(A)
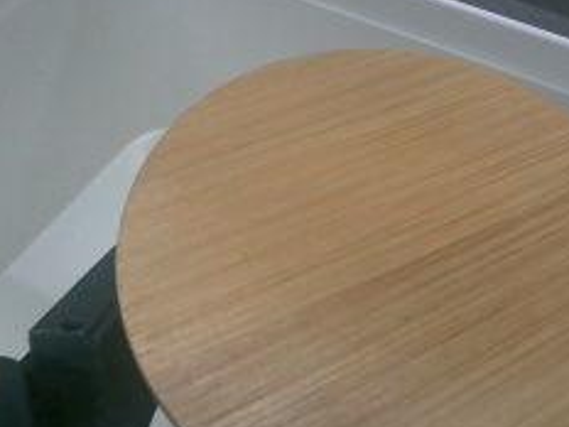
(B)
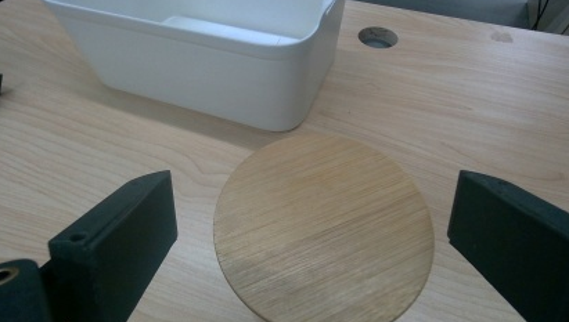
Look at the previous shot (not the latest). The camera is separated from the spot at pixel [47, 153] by 8.0 inches.
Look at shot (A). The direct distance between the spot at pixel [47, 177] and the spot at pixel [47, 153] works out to 0.4 inches.
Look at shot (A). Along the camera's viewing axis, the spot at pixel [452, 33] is 6.3 inches out.
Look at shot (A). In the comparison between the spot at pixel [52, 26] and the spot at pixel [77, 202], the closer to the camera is the spot at pixel [52, 26].
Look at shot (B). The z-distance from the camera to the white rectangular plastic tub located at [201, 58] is 9.3 inches.
